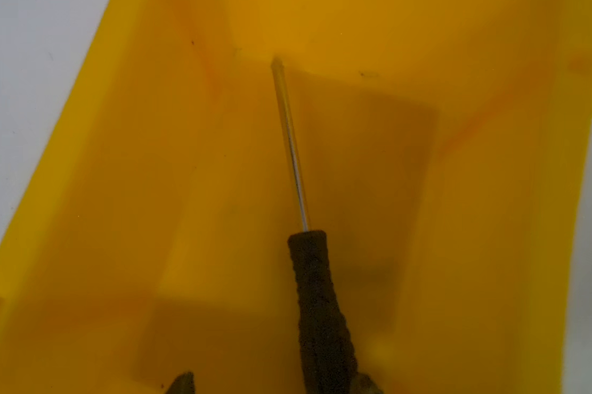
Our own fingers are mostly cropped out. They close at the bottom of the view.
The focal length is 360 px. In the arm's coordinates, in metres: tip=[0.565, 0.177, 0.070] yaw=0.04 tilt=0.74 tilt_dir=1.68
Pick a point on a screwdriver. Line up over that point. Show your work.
Screwdriver: pixel (325, 344)
Where the gripper would land: (276, 359)
Error right in the picture ≈ 0.018 m
Error up in the picture ≈ 0.007 m
Picture right, in the arm's axes = (cos(yaw), sin(yaw)) = (cos(0.04), sin(0.04)) = (0.999, 0.040)
Picture up, in the arm's axes = (-sin(yaw), cos(yaw)) = (-0.040, 0.999)
Move = error right · picture right + error up · picture up = 0.018 · (0.999, 0.040) + 0.007 · (-0.040, 0.999) = (0.018, 0.008) m
New position = tip + move = (0.565, 0.177) + (0.018, 0.008) = (0.583, 0.185) m
Distance to move = √(0.018² + 0.008²) = 0.01970 m
Lined up already (within 0.02 m)? 0.01970 < 0.02, so yes
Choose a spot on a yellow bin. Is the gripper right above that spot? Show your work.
Yellow bin: pixel (429, 16)
Where the gripper would land: (276, 359)
Error right in the picture ≈ 0.052 m
Error up in the picture ≈ 0.104 m
Picture right, in the arm's axes = (cos(yaw), sin(yaw)) = (cos(0.04), sin(0.04)) = (0.999, 0.040)
Picture up, in the arm's axes = (-sin(yaw), cos(yaw)) = (-0.040, 0.999)
Move = error right · picture right + error up · picture up = 0.052 · (0.999, 0.040) + 0.104 · (-0.040, 0.999) = (0.048, 0.106) m
New position = tip + move = (0.565, 0.177) + (0.048, 0.106) = (0.613, 0.283) m
Distance to move = √(0.048² + 0.106²) = 0.116 m
Lined up (within 0.02 m)? 0.116 ≥ 0.02, so no
